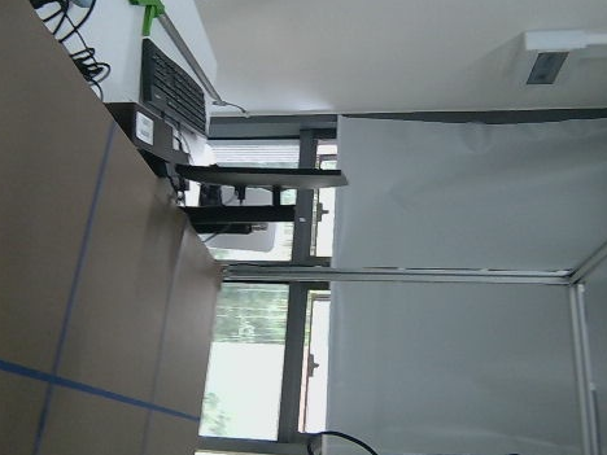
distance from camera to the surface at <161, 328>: 1081 mm
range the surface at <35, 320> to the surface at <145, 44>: 837 mm
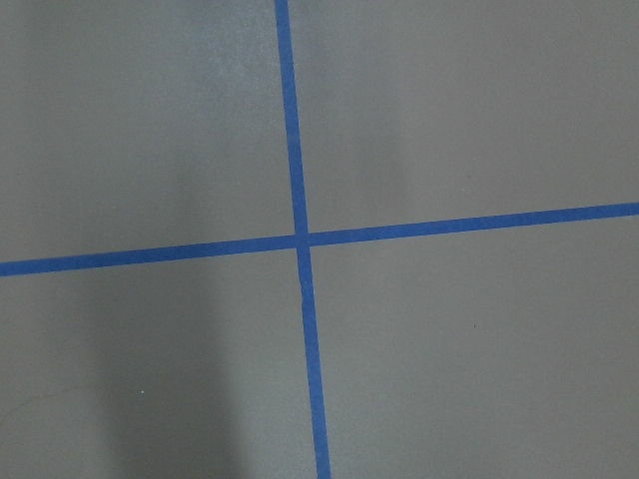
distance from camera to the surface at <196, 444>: 337 mm
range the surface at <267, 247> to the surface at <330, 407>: 129 mm
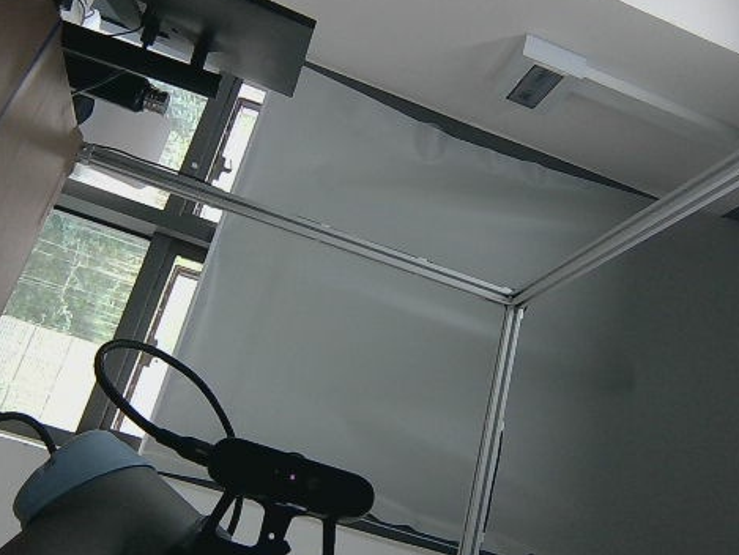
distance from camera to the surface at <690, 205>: 1071 mm
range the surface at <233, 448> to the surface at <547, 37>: 2565 mm
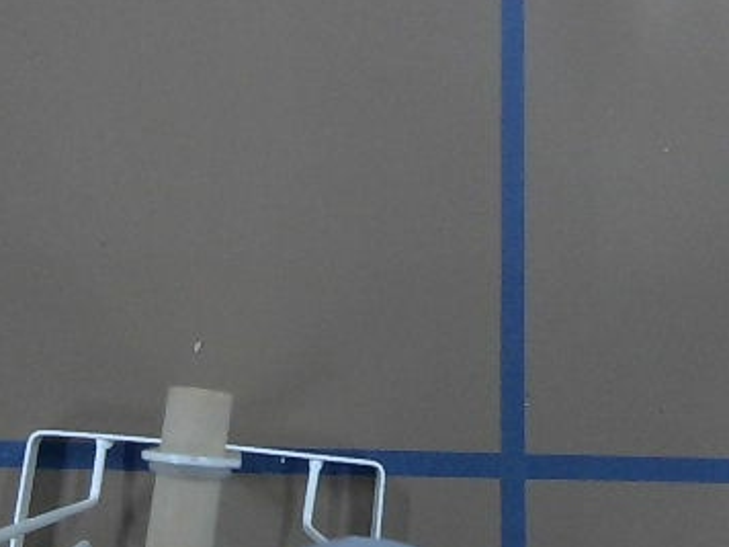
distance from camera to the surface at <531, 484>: 375 mm
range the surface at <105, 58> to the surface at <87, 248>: 78 mm
